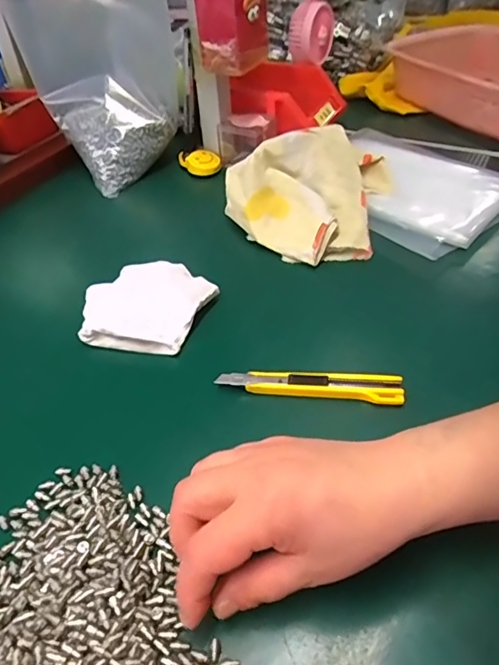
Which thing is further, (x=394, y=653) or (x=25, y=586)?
(x=25, y=586)

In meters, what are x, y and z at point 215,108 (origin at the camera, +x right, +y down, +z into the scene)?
(-0.042, -0.279, 0.634)

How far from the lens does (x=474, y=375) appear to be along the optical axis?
1.799ft

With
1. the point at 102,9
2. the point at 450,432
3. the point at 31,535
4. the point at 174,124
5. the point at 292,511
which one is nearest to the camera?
the point at 292,511

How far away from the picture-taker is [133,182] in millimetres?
653

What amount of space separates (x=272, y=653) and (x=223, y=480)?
92 millimetres

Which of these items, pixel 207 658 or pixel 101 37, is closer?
pixel 207 658

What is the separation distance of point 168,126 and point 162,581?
53.0 cm

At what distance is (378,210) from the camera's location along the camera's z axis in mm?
545

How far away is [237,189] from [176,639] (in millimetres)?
412

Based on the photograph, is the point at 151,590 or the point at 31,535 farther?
the point at 31,535

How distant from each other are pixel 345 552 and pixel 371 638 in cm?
5.9

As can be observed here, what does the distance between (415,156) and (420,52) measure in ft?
1.291

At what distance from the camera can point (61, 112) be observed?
646 mm

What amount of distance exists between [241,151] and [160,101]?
0.409 feet

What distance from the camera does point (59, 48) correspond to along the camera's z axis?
59.5 centimetres

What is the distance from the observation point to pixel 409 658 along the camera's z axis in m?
0.249

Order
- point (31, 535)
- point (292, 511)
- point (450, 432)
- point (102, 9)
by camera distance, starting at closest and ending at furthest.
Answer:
1. point (292, 511)
2. point (450, 432)
3. point (31, 535)
4. point (102, 9)

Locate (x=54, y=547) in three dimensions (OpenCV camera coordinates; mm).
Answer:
(-113, 125, 303)

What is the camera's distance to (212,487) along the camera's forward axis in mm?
256

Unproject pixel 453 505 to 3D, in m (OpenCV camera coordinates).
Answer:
(0.100, 0.085, 0.251)

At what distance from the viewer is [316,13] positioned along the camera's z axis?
0.700 m

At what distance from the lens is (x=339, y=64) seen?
2.861 ft
